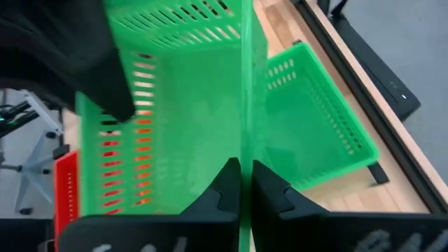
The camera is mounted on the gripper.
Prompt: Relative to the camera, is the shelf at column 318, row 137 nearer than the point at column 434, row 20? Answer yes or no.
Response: yes

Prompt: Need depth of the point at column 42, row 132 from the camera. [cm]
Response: 189.1 centimetres

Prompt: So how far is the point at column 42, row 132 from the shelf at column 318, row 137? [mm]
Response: 2295 millimetres

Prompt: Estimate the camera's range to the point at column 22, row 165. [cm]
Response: 169.3 centimetres

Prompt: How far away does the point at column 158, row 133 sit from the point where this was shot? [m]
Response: 0.190 metres

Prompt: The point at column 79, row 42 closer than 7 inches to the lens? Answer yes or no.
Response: yes

